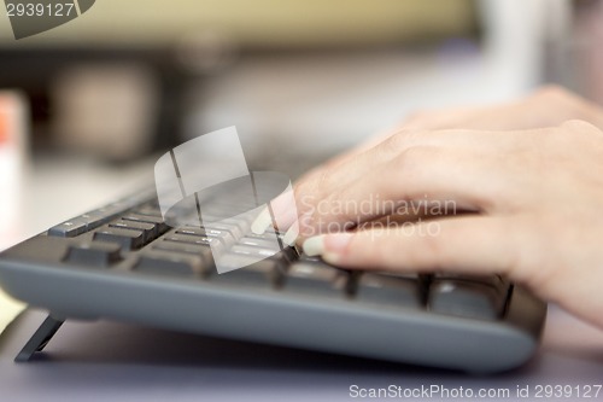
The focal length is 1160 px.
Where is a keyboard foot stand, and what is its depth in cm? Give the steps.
Pixel: (39, 338)
Endpoints: (18, 361), (57, 319)
Size in the image = √((57 − 18)² + (361 − 319)²) = 57 px
Actual size ≈ 1.6 cm
Distance from the camera = focal length × actual size / size in the image = 1160 × 1.6 / 57 = 32.6 cm
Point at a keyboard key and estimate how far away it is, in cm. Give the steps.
Pixel: (466, 298)
Endpoints: (429, 293), (504, 304)
Size in the image = √((504 − 429)² + (304 − 293)²) = 76 px
Actual size ≈ 2.0 cm
Distance from the camera = focal length × actual size / size in the image = 1160 × 2.0 / 76 = 30.5 cm
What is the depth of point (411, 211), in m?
0.342
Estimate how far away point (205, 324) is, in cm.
30.1
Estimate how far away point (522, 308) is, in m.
0.309
